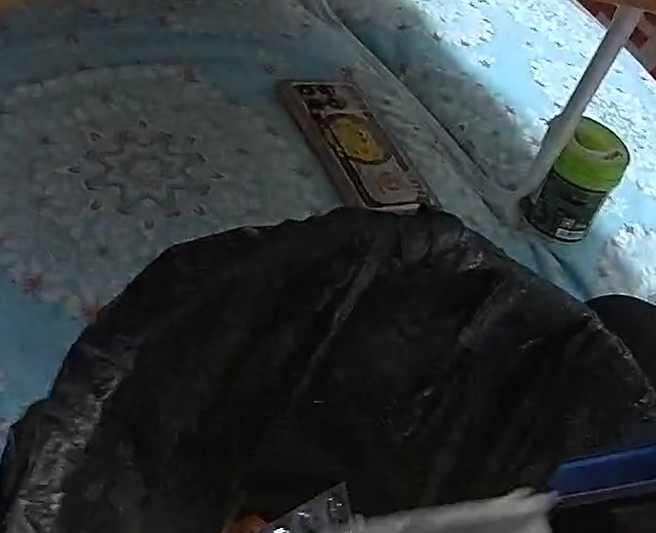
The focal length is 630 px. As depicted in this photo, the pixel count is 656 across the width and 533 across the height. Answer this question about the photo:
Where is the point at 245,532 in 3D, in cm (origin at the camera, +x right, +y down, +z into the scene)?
(-3.7, 11.9, 26.2)

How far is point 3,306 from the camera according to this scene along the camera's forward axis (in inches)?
11.93

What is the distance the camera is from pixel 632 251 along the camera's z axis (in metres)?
0.541

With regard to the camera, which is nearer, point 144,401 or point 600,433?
point 144,401

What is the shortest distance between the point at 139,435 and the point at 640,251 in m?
0.530

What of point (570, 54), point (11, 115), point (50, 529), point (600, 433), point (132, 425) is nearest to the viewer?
point (50, 529)

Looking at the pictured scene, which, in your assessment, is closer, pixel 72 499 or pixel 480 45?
pixel 72 499

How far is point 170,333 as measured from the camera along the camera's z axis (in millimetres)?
155

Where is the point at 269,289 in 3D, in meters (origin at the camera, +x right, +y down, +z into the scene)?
(-0.016, 0.006, 0.172)

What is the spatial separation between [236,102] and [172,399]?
34.3 centimetres

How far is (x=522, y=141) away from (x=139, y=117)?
0.347 meters

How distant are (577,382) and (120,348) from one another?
16.1cm

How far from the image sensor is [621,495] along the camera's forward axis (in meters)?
0.140

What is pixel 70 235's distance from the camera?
34.1cm

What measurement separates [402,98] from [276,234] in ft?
1.352

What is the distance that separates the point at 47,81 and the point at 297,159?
7.57 inches

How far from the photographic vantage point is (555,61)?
0.717m

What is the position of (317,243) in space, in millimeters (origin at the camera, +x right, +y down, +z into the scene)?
(-3, -7, 181)

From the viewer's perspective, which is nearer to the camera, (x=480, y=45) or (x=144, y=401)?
(x=144, y=401)

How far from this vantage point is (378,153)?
47.9cm

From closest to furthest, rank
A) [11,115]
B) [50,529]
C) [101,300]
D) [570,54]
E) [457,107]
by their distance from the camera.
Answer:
1. [50,529]
2. [101,300]
3. [11,115]
4. [457,107]
5. [570,54]

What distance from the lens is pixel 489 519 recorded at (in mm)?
158

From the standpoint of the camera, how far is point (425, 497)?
0.269 meters
